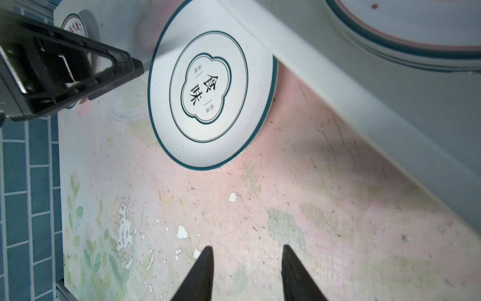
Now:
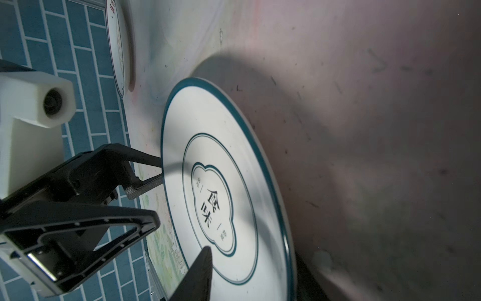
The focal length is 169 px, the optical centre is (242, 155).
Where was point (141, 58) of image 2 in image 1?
hidden
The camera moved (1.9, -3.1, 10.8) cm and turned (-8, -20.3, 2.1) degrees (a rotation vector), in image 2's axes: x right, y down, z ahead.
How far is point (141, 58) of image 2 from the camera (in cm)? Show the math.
Match in image 1: hidden, so can't triangulate
Depth by eye ≈ 27.4 cm
